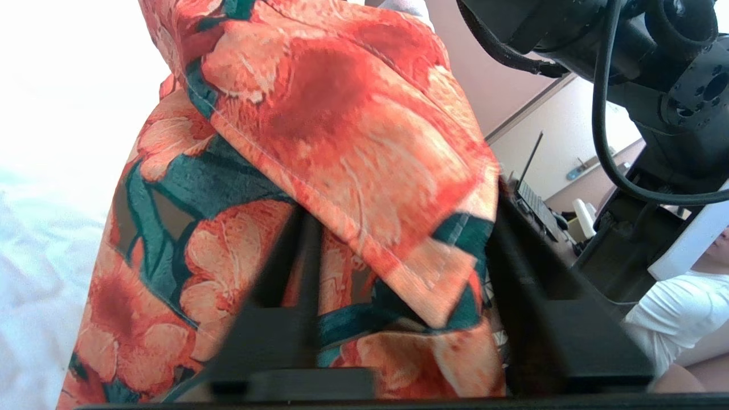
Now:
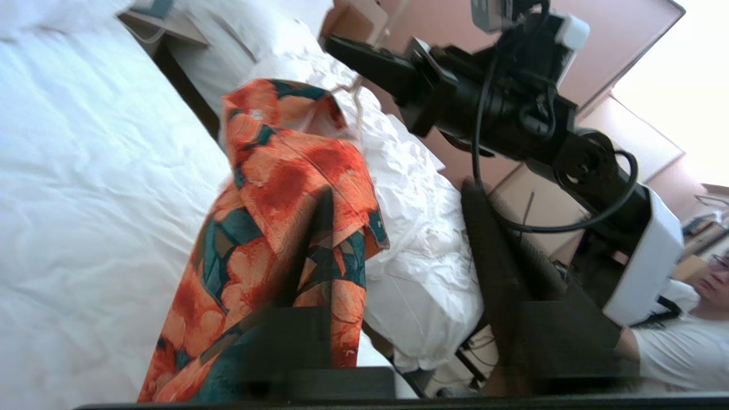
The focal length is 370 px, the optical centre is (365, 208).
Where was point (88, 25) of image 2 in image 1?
out of view
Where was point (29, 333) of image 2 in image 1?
out of view
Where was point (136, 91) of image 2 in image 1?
out of view
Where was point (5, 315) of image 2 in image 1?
out of view
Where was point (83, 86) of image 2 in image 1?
out of view
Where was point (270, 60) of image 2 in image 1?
out of view
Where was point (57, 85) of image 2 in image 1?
out of view
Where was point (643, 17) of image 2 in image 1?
out of view
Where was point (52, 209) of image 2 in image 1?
out of view
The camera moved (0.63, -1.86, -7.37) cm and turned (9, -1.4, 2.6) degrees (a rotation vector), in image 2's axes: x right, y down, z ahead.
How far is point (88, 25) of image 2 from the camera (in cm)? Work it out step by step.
Match in image 1: out of view, so can't triangulate
Depth ≈ 86.3 cm
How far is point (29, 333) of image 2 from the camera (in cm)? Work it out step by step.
Match in image 1: out of view, so can't triangulate
Depth ≈ 38.7 cm
